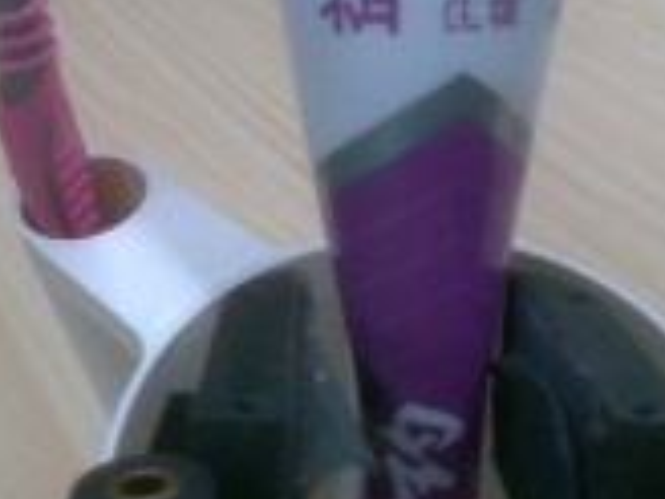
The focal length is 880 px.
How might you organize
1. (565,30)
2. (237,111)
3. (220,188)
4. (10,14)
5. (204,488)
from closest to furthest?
(204,488), (10,14), (220,188), (237,111), (565,30)

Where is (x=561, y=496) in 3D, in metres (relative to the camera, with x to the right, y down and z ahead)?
(0.021, 0.022, 0.078)

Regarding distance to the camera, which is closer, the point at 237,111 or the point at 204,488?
the point at 204,488

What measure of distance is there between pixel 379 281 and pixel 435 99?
19mm

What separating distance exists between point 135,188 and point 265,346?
0.06 meters

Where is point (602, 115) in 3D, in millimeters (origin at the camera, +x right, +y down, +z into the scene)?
(90, -44, 295)

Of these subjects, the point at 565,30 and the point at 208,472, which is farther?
the point at 565,30

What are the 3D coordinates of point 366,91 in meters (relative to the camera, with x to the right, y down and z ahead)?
(0.003, -0.014, 0.079)

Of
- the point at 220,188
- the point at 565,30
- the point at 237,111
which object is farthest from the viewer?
the point at 565,30

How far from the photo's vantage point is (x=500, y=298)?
0.298 ft

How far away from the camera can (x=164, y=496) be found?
0.225 feet

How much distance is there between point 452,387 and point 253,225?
0.18 meters

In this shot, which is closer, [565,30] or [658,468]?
[658,468]

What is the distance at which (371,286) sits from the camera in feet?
0.28

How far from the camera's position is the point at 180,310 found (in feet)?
0.39

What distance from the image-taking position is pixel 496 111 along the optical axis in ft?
0.26

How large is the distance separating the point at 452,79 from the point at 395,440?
37 millimetres

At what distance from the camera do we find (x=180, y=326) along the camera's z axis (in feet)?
0.34

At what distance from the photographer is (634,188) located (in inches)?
10.62

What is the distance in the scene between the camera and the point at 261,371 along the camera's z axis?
82mm

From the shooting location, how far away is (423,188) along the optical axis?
8.1 cm

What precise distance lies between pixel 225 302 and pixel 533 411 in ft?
0.12

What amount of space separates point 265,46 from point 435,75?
0.866ft
